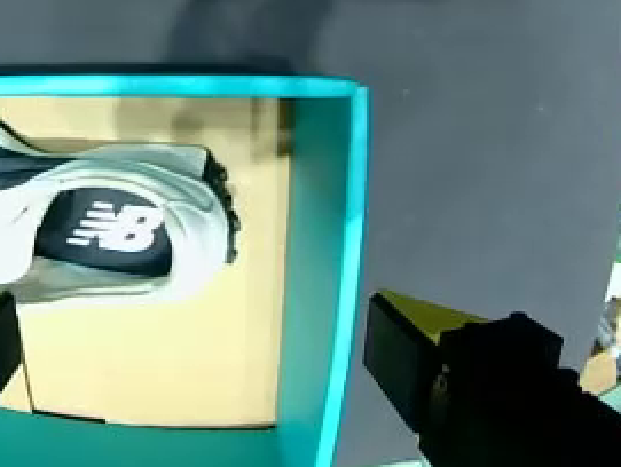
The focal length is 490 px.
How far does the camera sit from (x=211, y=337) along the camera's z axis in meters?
0.37

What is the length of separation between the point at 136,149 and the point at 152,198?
7.3 cm

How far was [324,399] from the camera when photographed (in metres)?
0.26

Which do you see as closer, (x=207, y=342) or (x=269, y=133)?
(x=269, y=133)

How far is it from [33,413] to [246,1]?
38.8cm

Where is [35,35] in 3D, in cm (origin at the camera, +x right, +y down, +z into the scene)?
(-19.1, -13.4, 27.9)

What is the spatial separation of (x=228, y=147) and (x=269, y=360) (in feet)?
0.58

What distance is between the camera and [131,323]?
0.36 meters

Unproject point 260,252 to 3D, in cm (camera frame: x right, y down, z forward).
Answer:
(-3.7, 1.5, 36.0)

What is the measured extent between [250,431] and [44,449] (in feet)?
0.57

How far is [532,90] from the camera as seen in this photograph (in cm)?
37.6

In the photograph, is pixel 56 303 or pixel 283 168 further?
pixel 283 168

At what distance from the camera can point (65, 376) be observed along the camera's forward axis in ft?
1.18

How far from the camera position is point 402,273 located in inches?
15.55

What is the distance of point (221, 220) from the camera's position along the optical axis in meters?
0.26

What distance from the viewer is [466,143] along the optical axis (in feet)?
1.23

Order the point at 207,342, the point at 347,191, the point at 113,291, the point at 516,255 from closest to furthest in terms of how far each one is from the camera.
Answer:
the point at 347,191, the point at 113,291, the point at 207,342, the point at 516,255
